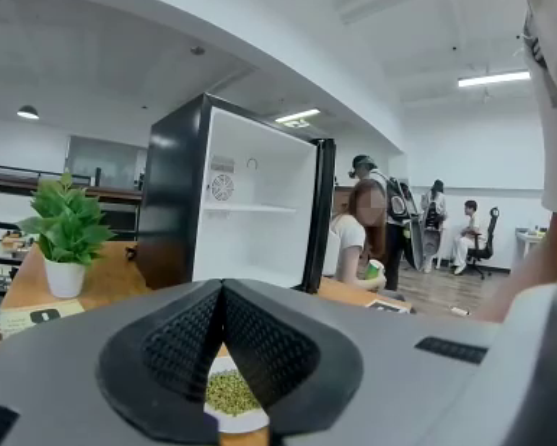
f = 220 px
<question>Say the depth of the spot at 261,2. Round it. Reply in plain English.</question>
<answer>Its depth is about 1.3 m.</answer>
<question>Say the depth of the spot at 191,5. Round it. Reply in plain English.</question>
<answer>Its depth is about 0.9 m.</answer>
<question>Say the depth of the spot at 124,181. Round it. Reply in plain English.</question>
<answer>Its depth is about 4.4 m.</answer>
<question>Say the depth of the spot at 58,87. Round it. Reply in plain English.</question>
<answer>Its depth is about 2.3 m.</answer>
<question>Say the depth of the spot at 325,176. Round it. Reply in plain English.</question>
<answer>Its depth is about 0.6 m.</answer>
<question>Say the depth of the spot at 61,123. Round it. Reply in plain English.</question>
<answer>Its depth is about 2.6 m.</answer>
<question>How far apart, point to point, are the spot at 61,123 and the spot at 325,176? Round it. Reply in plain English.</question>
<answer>The distance is about 5.1 m.</answer>
